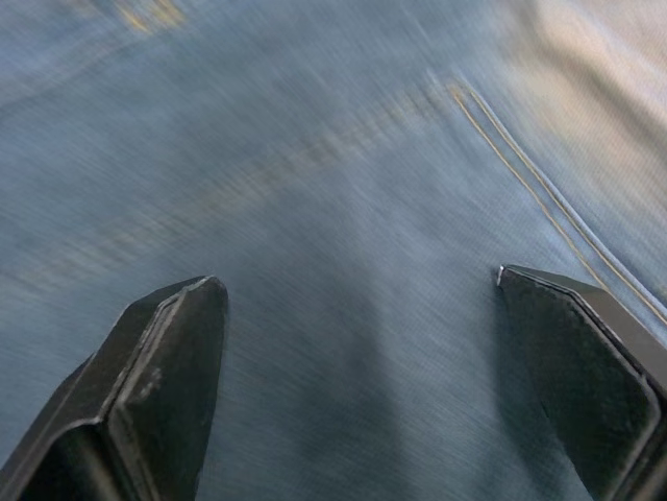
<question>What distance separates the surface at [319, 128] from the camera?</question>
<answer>approx. 4.9 in</answer>
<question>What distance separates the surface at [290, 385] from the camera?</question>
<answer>approx. 3.7 in</answer>
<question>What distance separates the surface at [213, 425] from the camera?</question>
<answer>approx. 3.5 in</answer>
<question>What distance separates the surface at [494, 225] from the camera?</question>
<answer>approx. 4.3 in</answer>
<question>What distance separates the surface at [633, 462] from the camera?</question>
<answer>approx. 2.4 in</answer>
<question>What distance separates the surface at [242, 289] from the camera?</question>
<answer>approx. 4.1 in</answer>
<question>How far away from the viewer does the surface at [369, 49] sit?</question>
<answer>approx. 5.3 in</answer>
